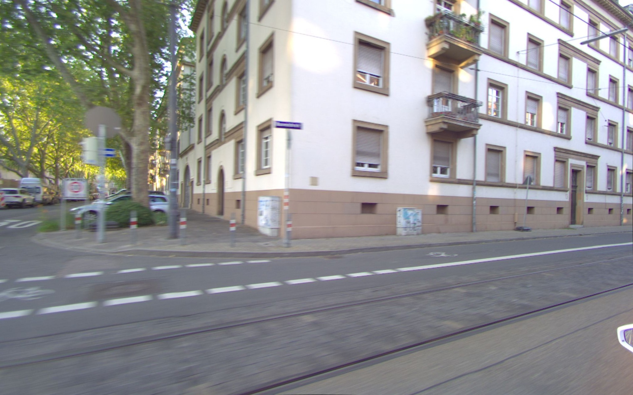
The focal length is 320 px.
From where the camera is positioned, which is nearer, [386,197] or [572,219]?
[386,197]

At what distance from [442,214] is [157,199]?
14.0 meters

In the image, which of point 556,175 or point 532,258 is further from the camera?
point 556,175

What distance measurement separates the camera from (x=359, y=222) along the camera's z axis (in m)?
12.5

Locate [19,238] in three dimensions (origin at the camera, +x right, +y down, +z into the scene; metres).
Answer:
(-9.33, 1.16, 10.10)

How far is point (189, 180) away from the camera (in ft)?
93.6

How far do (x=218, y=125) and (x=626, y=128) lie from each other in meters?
31.9

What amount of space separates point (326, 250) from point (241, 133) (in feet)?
28.1

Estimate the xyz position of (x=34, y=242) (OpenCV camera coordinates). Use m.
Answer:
(-8.15, 1.17, 9.30)

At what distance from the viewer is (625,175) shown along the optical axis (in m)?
26.4

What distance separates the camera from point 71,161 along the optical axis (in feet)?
227

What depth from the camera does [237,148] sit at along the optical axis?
1664 cm

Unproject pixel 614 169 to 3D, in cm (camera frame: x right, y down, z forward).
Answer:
(2257, -223, 2476)

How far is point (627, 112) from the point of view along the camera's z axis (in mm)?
25837

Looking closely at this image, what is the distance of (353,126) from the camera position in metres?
12.3

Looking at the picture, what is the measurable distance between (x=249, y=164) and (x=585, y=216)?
75.3ft

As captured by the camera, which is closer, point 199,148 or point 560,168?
point 560,168

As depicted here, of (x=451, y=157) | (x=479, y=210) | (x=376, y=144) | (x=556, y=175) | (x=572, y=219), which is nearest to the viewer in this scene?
(x=376, y=144)

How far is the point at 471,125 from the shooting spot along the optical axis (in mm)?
14590

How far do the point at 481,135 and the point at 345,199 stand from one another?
894 centimetres

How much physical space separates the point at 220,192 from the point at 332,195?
404 inches

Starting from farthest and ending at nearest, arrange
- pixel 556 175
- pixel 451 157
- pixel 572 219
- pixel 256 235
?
pixel 572 219 → pixel 556 175 → pixel 451 157 → pixel 256 235

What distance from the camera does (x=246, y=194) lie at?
579 inches
